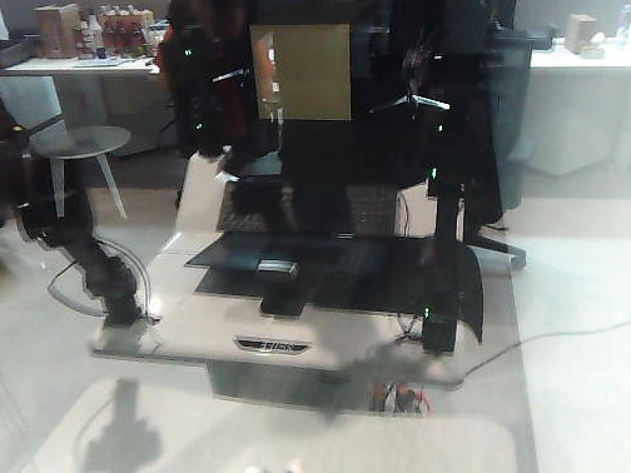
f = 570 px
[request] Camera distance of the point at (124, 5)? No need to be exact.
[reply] Approximately 377 centimeters.
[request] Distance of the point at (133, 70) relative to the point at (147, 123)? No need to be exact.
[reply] Approximately 51 centimeters.
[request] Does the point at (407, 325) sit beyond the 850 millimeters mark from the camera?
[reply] Yes.
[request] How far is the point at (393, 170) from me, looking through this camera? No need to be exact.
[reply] Approximately 148 centimeters.
